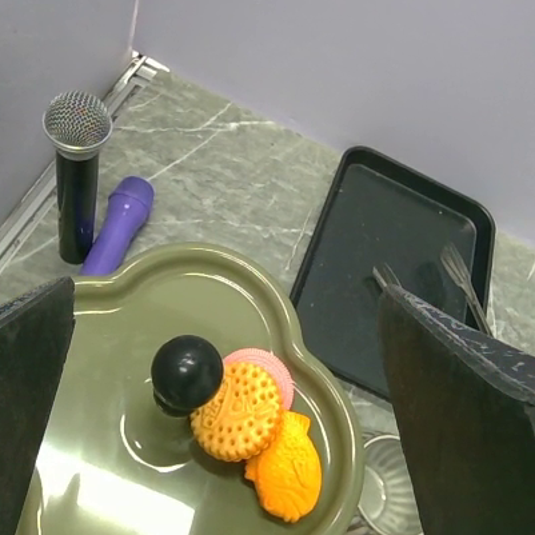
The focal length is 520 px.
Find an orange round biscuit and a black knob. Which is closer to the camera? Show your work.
Orange round biscuit: at (236, 424), depth ≈ 24.8 cm
Black knob: at (186, 364), depth ≈ 20.3 cm
Comparison: 20.3 < 24.8
Closer to the camera: black knob
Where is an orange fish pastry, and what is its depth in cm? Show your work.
Position in the image: (283, 474)
Endpoints: (263, 507), (311, 443)
Span in the image = sqrt((311 - 263)^2 + (507 - 443)^2) = 80 px
True span ≈ 3.7 cm
Distance = focal length * true span / span in the image = 520 * 3.7 / 80 = 24.1 cm
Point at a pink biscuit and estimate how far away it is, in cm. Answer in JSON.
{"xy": [266, 360], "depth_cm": 28.8}
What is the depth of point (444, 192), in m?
0.745
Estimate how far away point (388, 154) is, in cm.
74.8
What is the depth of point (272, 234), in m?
0.658
